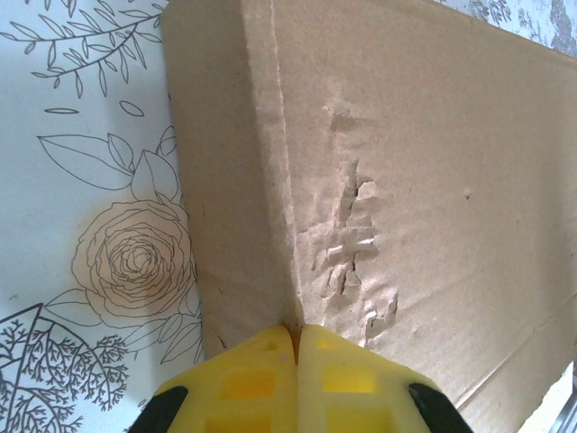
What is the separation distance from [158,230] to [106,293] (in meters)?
0.025

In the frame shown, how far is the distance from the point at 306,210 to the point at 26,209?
2.99 inches

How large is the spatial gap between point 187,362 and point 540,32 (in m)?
0.448

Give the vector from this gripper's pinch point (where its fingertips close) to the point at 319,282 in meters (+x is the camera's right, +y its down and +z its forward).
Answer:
(0.007, -0.015, 0.011)

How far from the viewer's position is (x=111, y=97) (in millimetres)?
105

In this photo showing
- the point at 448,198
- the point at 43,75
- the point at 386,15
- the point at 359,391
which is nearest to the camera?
the point at 359,391

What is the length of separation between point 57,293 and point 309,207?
76 millimetres

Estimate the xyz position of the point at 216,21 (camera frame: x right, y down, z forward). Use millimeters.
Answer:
(-20, -52, 93)

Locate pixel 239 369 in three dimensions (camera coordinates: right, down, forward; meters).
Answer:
(-0.011, 0.031, 0.071)

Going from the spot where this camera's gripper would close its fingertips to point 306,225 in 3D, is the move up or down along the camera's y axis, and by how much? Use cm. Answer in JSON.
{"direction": "up", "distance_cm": 3.2}

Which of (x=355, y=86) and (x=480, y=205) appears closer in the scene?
(x=355, y=86)

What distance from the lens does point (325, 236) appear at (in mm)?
106

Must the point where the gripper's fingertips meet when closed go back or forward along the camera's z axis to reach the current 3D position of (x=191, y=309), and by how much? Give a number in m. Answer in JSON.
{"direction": "forward", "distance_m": 0.032}

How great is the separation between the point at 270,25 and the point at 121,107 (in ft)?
0.171

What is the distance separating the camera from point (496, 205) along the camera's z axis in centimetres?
17.4

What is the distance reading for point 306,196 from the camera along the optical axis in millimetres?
101

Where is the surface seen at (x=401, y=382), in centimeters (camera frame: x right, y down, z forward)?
(2.0, 3.0, 6.3)

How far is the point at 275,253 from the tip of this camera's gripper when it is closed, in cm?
2.5

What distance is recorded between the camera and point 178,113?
113mm

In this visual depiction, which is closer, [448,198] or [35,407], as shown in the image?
[35,407]

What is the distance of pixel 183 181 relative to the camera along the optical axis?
0.119 m

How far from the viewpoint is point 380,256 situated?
0.401ft

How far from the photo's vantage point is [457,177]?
0.151 meters

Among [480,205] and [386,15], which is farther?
[480,205]

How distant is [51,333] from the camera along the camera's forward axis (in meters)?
0.098

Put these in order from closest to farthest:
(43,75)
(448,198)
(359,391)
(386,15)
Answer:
(359,391) < (43,75) < (386,15) < (448,198)
